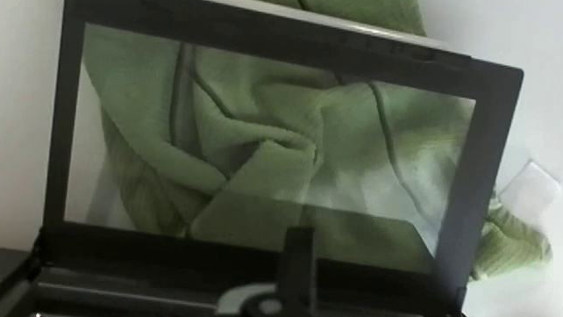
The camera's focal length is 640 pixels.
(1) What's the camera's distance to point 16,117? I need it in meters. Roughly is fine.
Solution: ~0.44m
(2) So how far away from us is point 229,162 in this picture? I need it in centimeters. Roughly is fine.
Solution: ~41cm
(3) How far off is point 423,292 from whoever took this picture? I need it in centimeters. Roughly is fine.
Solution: ~44cm
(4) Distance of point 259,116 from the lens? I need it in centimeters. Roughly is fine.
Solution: ~42cm
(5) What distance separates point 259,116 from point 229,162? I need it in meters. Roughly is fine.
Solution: ~0.04m
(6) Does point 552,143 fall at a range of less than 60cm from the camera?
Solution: yes
